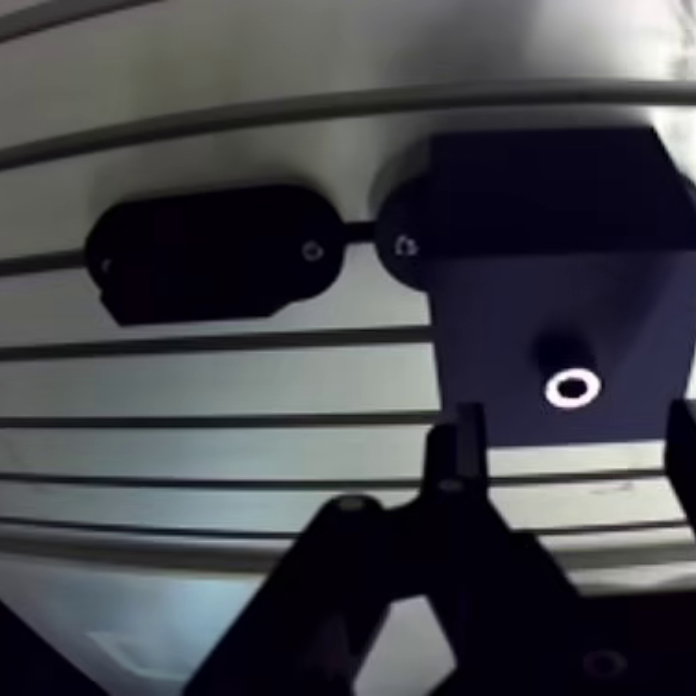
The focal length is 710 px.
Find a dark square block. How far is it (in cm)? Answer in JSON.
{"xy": [571, 224], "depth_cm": 18.1}
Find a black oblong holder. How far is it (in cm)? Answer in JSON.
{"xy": [210, 254], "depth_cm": 24.0}
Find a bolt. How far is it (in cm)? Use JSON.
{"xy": [571, 378], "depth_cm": 19.5}
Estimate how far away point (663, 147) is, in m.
0.210
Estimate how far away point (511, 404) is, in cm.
20.8
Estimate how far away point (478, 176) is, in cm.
20.2
